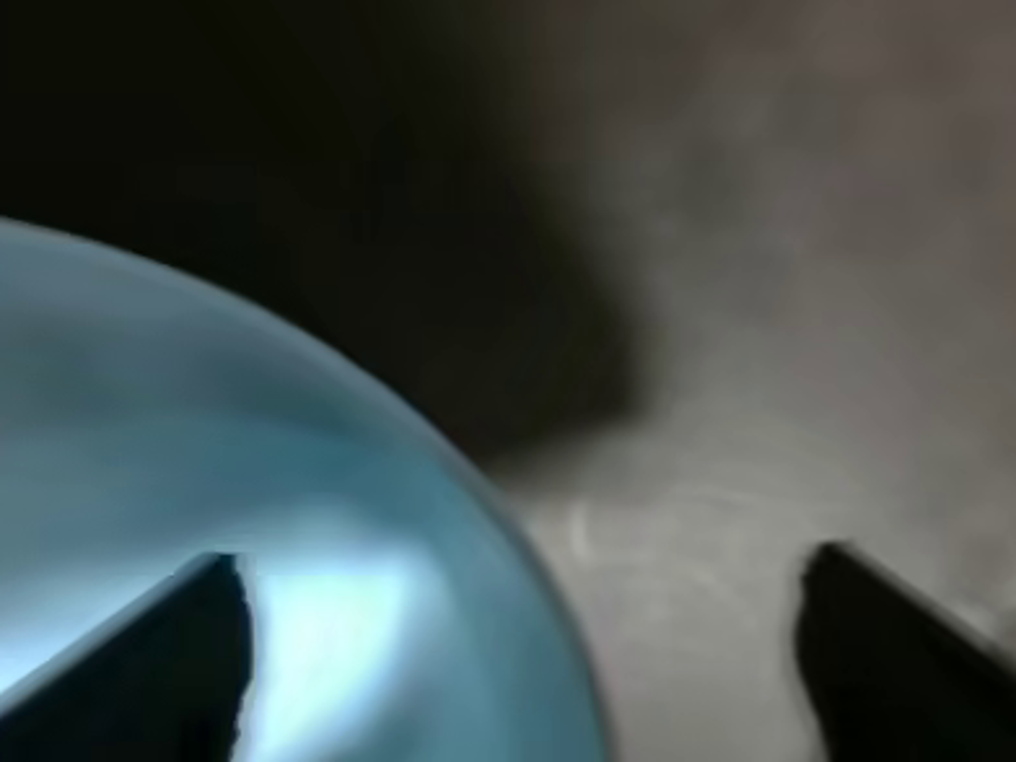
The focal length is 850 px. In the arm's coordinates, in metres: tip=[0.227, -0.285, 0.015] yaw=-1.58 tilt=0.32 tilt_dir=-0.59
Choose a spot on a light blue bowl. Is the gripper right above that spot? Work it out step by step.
Light blue bowl: at (1, 421)
Going straight down, the gripper lands at: (483, 530)
Gap right in the image ≈ -0.056 m
Gap up in the image ≈ 0.018 m
Image right, in the arm's axes = (cos(yaw), sin(yaw)) = (cos(-1.58), sin(-1.58)) = (-0.009, -1.000)
Image up, in the arm's axes = (-sin(yaw), cos(yaw)) = (1.000, -0.009)
Move = gap right * image right + gap up * image up = -0.056 * (-0.009, -1.000) + 0.018 * (1.000, -0.009) = (0.019, 0.056) m
Goal = tip + move = (0.227, -0.285) + (0.019, 0.056) = (0.246, -0.229) m
Distance to move = sqrt(0.019^2 + 0.056^2) = 0.059 m
Lined up (within 0.02 m)? 0.059 >= 0.02, so no
